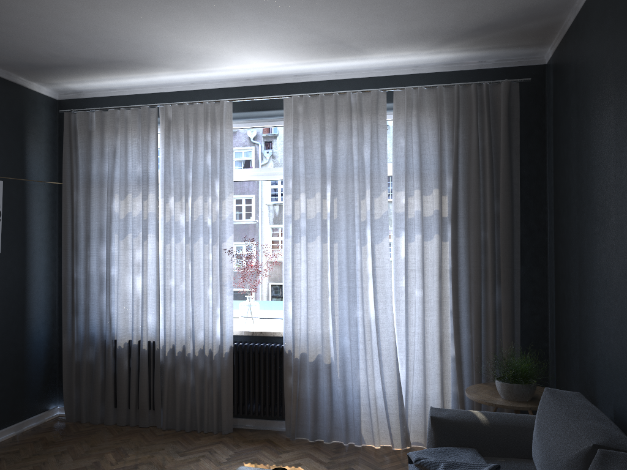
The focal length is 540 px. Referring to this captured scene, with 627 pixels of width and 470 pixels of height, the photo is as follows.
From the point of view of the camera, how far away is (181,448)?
4181 mm

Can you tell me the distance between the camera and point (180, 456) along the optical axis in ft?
13.2

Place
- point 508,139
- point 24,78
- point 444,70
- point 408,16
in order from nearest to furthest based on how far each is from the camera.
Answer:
point 408,16, point 508,139, point 444,70, point 24,78

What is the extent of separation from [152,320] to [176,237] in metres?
0.76

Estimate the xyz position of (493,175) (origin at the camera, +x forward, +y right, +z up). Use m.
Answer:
(4.06, 1.35, 0.51)

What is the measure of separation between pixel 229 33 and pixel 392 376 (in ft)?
9.06

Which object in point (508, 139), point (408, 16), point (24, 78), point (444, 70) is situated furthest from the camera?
point (24, 78)

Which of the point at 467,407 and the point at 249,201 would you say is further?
the point at 249,201

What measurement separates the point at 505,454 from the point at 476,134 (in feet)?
7.48

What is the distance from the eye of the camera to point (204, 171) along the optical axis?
4534 millimetres

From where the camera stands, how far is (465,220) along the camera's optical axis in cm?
413

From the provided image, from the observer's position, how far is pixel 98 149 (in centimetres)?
479

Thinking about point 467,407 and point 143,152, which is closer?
point 467,407

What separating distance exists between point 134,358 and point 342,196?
228 centimetres

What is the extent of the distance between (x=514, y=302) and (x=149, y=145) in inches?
129

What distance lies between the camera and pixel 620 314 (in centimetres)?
259

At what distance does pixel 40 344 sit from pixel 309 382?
2473mm

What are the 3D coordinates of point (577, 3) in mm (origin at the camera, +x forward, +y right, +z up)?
(3240, 1577, 1431)

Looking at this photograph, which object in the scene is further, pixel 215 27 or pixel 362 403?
pixel 362 403

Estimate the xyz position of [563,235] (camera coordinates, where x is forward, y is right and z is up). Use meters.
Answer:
(3.69, 1.70, 0.05)

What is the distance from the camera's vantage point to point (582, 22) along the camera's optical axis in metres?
3.19

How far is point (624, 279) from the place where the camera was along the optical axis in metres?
2.53

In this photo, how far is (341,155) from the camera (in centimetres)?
434
